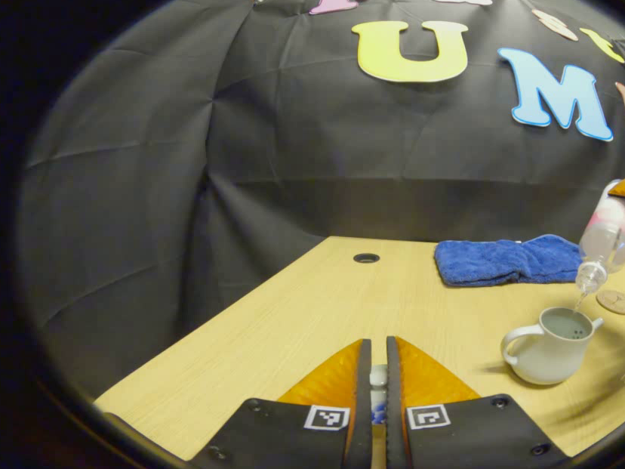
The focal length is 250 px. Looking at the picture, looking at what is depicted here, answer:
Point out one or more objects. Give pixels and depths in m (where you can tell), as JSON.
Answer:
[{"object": "small white teapot lid", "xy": [379, 377]}, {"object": "clear water bottle", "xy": [605, 238]}, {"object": "folded blue towel", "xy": [503, 260], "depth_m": 0.341}, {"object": "table", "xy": [315, 313], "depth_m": 0.328}, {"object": "round cork coaster", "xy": [616, 302]}]

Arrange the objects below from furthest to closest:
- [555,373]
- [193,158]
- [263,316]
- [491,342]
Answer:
[193,158]
[263,316]
[491,342]
[555,373]

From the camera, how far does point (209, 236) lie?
32.54 inches

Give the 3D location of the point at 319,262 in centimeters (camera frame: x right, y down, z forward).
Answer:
(1.5, 7.2, 54.9)

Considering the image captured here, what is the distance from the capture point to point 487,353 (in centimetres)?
18.9

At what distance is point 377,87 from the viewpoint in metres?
0.522

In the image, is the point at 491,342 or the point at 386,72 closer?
the point at 491,342

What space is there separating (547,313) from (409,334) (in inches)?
6.64

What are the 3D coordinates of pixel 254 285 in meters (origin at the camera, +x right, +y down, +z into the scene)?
(-0.221, 0.207, 0.854)

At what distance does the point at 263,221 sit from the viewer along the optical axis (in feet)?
2.514

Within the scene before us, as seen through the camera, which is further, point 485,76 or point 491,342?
point 485,76

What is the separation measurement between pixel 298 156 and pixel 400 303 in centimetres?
52.1

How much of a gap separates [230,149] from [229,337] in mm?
661

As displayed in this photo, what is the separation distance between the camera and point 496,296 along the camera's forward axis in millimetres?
299

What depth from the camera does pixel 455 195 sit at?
0.538 meters

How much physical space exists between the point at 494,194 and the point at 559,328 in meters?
0.488

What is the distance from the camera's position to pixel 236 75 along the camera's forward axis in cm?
64.4

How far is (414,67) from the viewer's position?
18.24 inches
